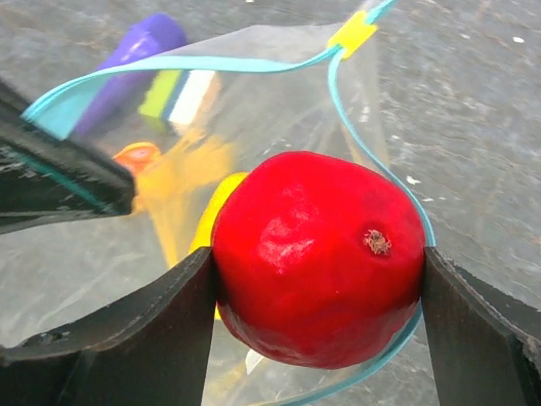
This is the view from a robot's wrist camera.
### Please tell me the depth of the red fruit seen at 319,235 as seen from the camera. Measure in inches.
That's 4.7 inches.

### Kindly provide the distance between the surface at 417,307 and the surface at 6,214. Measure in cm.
Roughly 13.9 centimeters.

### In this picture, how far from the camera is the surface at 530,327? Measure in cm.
The camera is 7.4 centimeters from the surface at 530,327.

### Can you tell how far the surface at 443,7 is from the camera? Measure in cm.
Its depth is about 45.6 centimeters.

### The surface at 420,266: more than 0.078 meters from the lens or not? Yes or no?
Yes

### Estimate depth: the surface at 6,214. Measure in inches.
It's roughly 6.2 inches from the lens.

